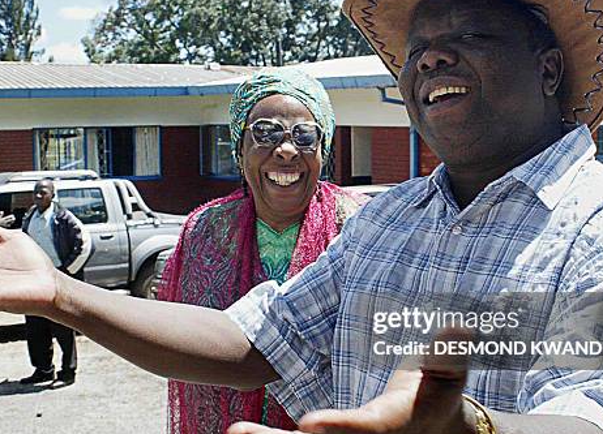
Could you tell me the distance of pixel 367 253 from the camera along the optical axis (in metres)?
1.86

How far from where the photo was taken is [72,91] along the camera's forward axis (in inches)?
719

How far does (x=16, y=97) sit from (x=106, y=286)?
8707mm

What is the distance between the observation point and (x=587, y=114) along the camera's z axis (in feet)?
6.41

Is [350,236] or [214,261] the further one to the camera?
[214,261]

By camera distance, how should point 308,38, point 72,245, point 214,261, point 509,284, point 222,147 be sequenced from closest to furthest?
point 509,284 < point 214,261 < point 72,245 < point 222,147 < point 308,38

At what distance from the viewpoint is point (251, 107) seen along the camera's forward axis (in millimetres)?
2966

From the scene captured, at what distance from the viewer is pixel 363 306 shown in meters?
1.82

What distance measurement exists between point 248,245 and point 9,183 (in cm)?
820

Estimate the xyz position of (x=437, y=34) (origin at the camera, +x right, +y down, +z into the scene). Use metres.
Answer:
(0.26, -0.35, 1.76)

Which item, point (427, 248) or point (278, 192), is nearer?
point (427, 248)

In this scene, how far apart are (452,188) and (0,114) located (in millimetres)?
18065

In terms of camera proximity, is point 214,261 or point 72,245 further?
point 72,245

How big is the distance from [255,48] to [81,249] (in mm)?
41120

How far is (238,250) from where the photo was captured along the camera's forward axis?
2851 mm

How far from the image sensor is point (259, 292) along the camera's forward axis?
2.06 meters

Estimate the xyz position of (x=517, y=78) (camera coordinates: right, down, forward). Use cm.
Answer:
(40, -25, 168)

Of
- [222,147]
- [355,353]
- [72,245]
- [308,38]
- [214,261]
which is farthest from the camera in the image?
[308,38]

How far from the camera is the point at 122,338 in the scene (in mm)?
1797

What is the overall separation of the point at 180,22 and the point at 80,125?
28640 mm

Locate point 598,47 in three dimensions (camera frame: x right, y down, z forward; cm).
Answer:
(61, -35, 188)

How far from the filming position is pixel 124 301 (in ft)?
6.05

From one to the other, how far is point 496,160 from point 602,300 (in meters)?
0.43
